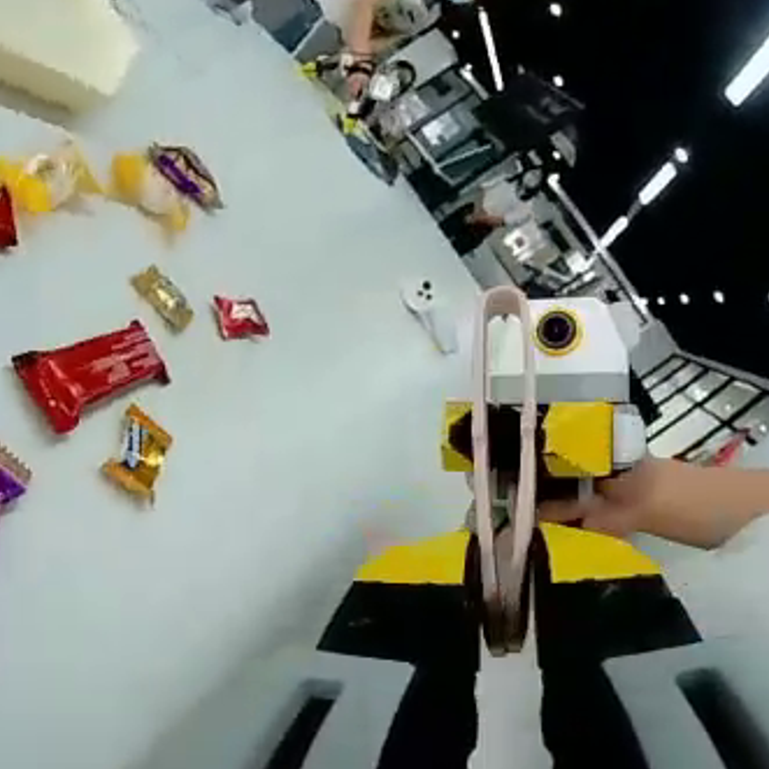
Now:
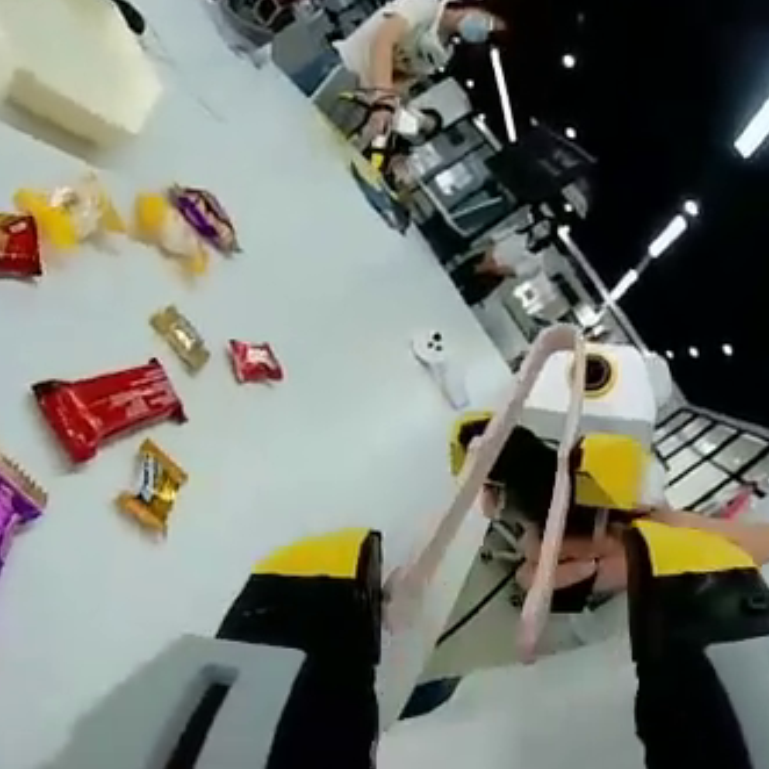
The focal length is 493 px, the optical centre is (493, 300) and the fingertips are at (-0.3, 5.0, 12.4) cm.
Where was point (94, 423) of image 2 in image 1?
[75, 392]
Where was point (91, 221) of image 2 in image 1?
[67, 186]
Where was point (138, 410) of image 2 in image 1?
[120, 374]
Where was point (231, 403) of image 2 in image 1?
[216, 361]
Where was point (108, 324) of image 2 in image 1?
[86, 288]
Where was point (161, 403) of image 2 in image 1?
[143, 365]
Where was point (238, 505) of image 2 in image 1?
[227, 467]
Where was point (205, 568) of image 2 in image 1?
[195, 534]
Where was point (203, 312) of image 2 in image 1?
[185, 270]
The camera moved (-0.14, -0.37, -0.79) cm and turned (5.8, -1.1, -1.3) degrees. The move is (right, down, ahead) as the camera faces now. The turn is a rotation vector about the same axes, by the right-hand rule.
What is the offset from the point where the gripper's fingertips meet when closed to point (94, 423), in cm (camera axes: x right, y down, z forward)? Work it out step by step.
Same point in image 1: (75, 392)
Lens distortion: too large to triangulate
Estimated depth: about 14.9 cm
Right of the camera: about -16.6 cm
Down from the camera: about 5.1 cm
From the fingertips = (right, down, depth) - fingertips = (-16.6, 5.1, 14.9) - (-0.3, 5.0, 12.4) = (-16.3, 0.1, 2.5) cm
Between the fingers? no
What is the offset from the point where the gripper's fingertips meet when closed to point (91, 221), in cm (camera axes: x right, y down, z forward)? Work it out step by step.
Same point in image 1: (67, 186)
Lens distortion: too large to triangulate
Estimated depth: about 20.3 cm
Right of the camera: about -22.3 cm
Down from the camera: about -4.4 cm
From the fingertips = (right, down, depth) - fingertips = (-22.3, -4.4, 20.3) - (-0.3, 5.0, 12.4) = (-22.0, -9.4, 7.9) cm
Between the fingers? no
